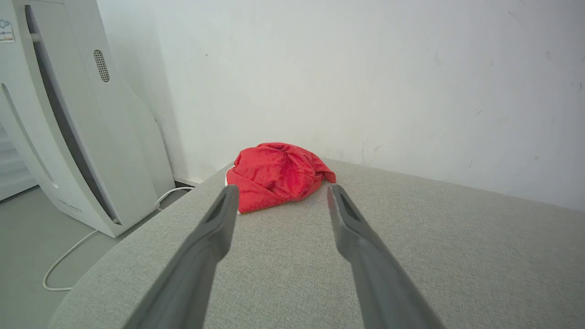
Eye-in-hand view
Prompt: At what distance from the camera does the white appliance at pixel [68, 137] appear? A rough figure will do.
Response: Approx. 61 centimeters.

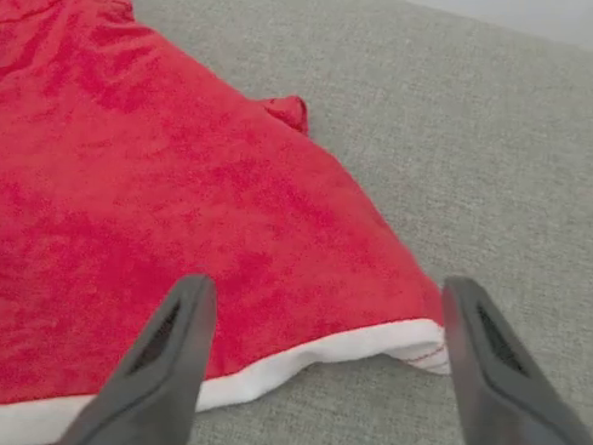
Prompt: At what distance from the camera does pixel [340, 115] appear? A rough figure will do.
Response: Approx. 27 centimeters.

